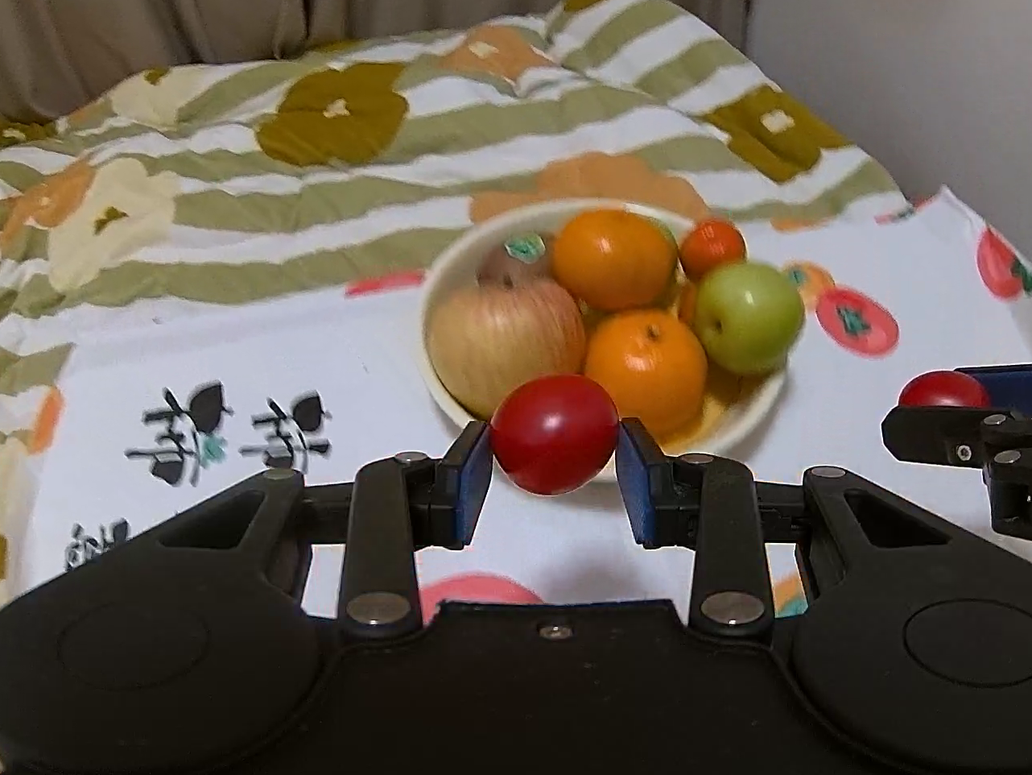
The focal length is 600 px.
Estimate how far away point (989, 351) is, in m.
0.333
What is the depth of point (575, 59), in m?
1.069
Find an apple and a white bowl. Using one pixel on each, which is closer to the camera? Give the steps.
Apple: pixel (749, 312), depth ≈ 26.6 cm
White bowl: pixel (459, 261), depth ≈ 34.5 cm
Depths: 26.6 < 34.5
Closer to the camera: apple
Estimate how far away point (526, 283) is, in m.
0.277
